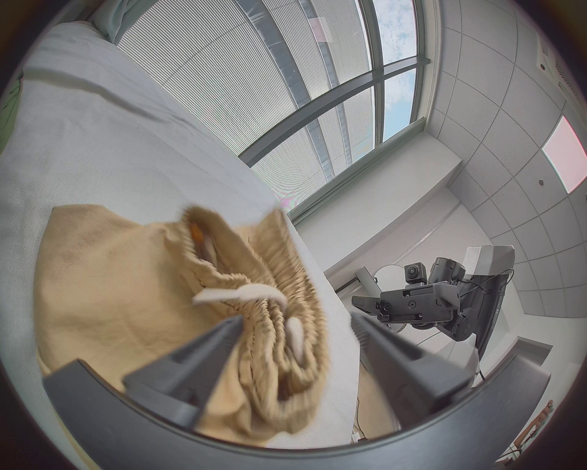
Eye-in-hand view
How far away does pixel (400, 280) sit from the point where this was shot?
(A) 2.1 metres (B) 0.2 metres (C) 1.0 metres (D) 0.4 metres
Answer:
A
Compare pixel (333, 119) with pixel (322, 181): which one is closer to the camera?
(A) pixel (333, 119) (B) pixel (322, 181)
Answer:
A
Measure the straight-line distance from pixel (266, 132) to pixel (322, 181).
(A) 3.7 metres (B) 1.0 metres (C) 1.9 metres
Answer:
B
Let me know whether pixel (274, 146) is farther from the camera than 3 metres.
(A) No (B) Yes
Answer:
A
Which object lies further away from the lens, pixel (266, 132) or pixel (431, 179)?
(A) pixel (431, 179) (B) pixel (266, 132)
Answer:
A
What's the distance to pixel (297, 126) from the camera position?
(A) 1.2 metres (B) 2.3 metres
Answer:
A
